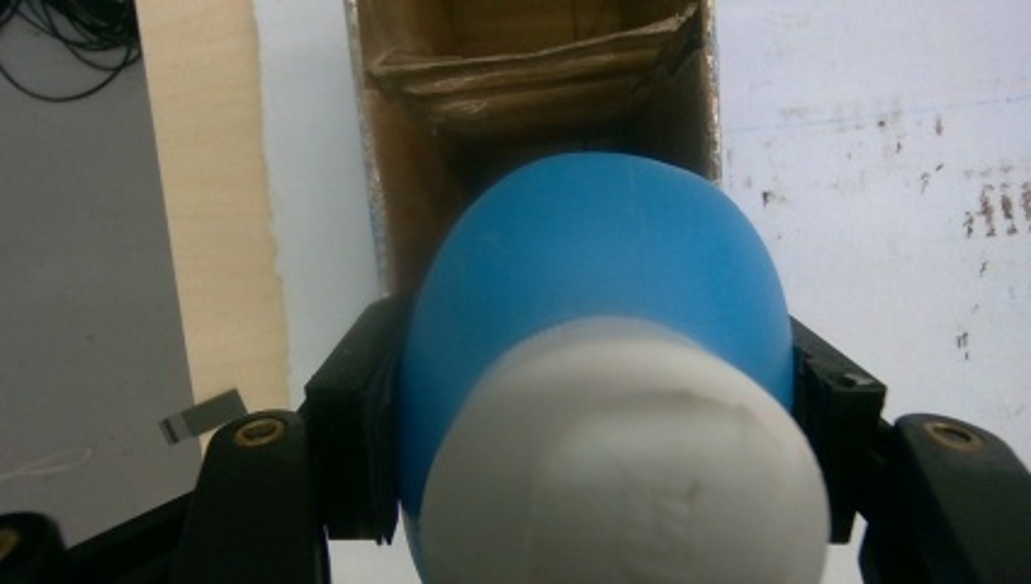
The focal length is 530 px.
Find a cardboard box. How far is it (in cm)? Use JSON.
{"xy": [506, 81], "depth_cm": 18.6}
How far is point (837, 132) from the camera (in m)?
0.305
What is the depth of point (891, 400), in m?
0.317
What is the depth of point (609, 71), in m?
0.182
